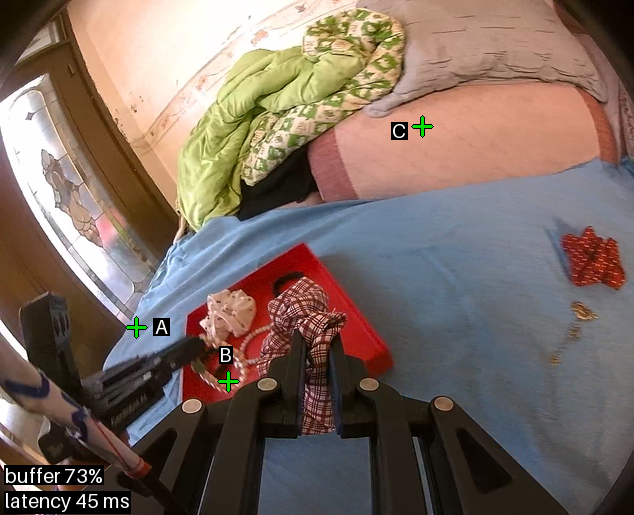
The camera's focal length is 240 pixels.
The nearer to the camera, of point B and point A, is point B.
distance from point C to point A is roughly 77.4cm
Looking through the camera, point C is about 36.8cm away.
